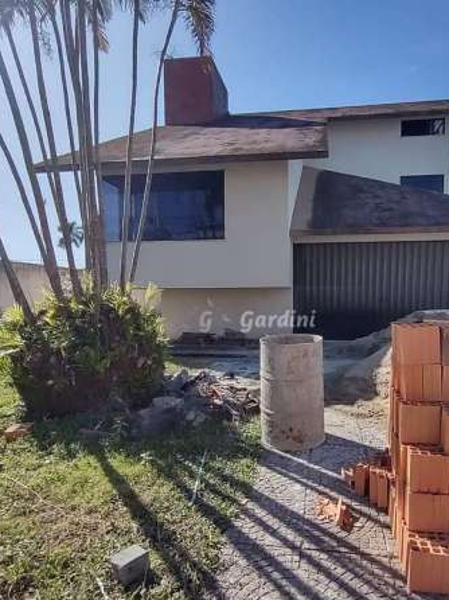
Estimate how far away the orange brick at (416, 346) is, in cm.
240.6
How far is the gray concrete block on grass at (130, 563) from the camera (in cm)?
223.2
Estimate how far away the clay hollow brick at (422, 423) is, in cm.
239.1
